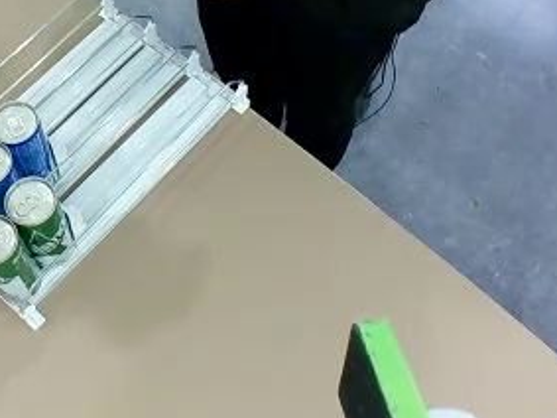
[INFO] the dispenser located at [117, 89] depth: 34.0 inches
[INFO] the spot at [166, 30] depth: 77.9 inches
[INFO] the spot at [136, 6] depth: 78.7 inches
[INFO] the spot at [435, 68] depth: 80.3 inches
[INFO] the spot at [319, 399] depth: 29.5 inches
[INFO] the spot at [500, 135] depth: 77.8 inches
